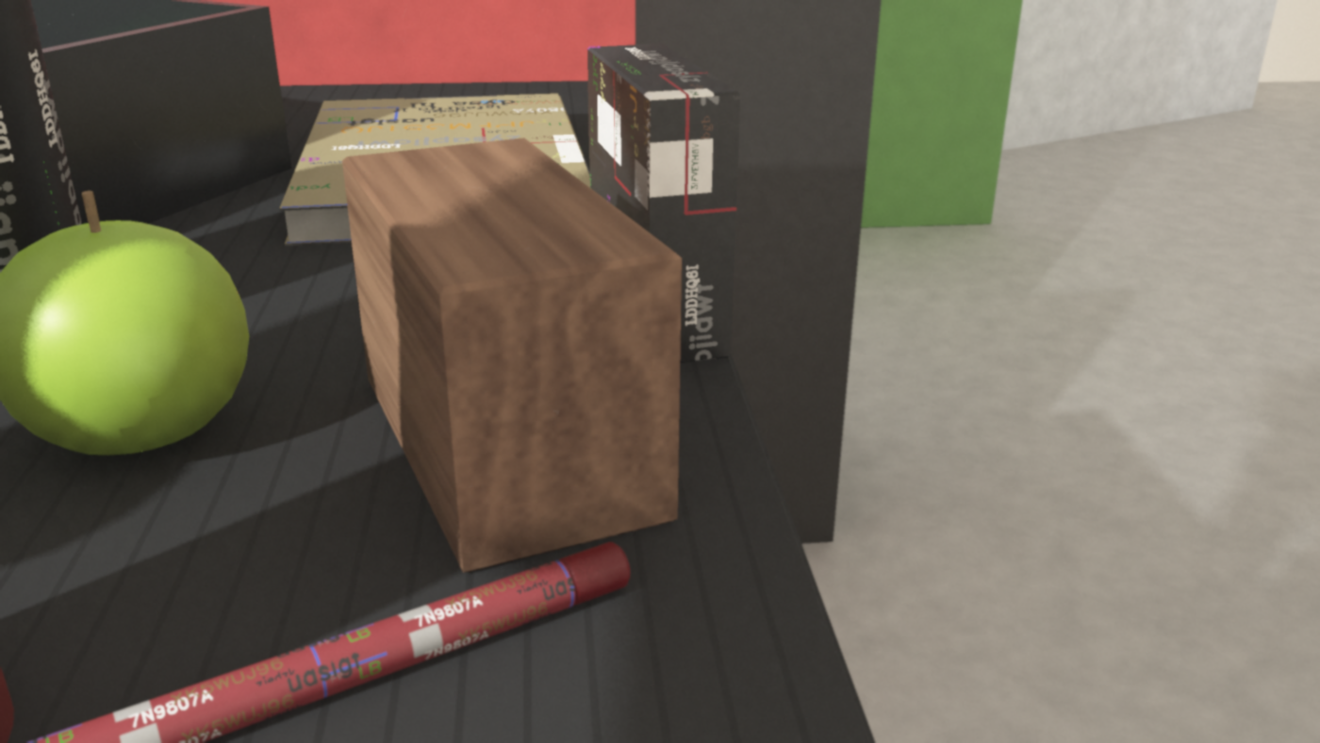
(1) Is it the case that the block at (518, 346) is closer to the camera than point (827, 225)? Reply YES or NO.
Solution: YES.
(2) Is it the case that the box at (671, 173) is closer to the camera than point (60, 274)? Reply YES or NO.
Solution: NO.
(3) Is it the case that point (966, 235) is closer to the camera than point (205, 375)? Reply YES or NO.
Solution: NO.
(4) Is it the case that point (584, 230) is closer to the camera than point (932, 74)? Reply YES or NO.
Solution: YES.
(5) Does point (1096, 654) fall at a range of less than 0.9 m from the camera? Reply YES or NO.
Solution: NO.
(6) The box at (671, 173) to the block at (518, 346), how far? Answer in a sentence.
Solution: A string stretched from the box at (671, 173) to the block at (518, 346) would measure 0.109 m.
